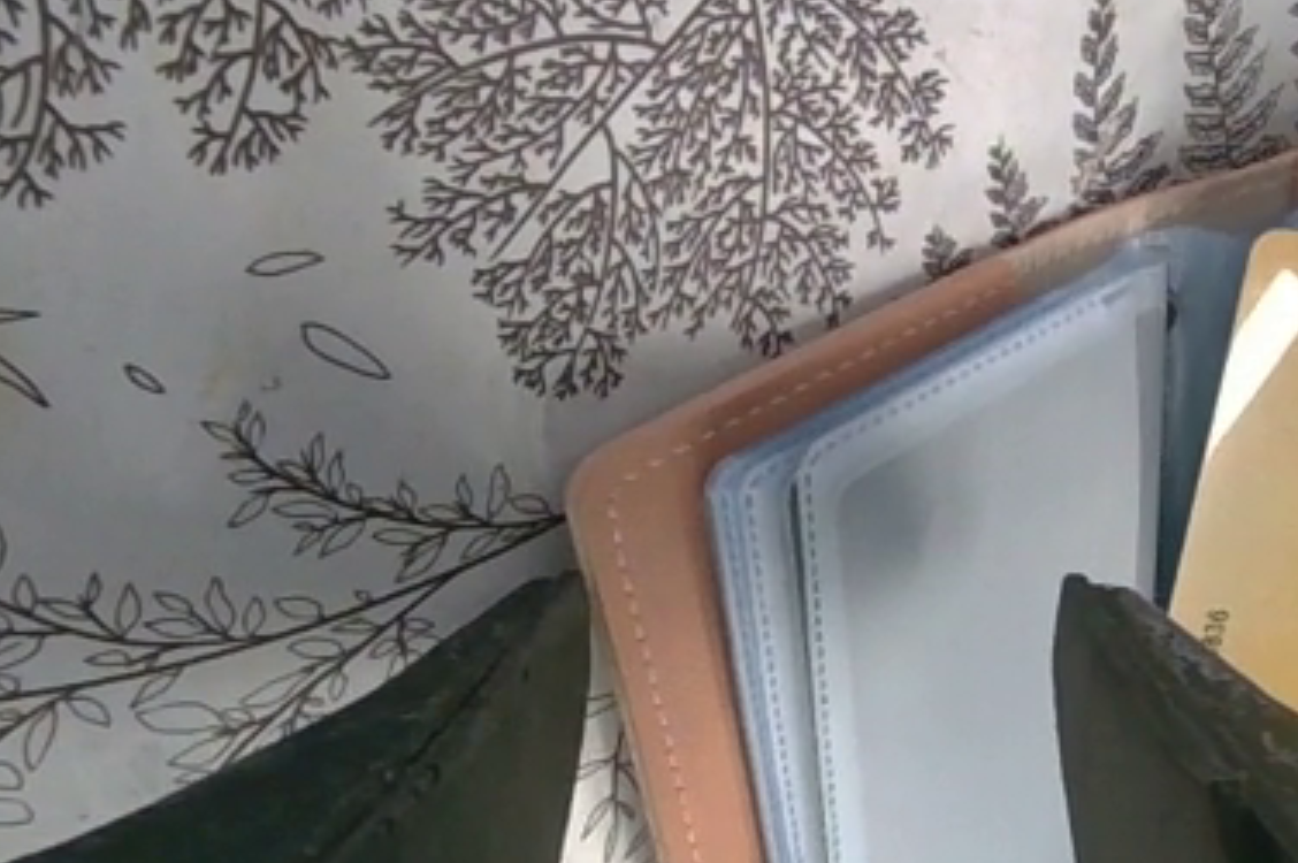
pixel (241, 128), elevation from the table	0 cm
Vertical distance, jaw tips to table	2 cm
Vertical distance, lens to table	12 cm
